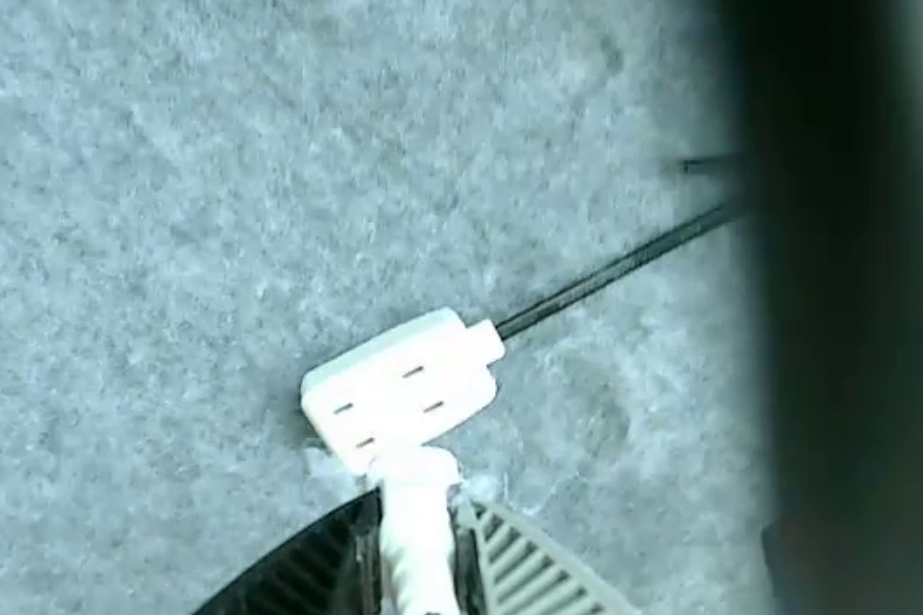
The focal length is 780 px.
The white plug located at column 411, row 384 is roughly 3.2 centimeters across.
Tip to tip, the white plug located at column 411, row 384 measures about 5.8 centimeters.
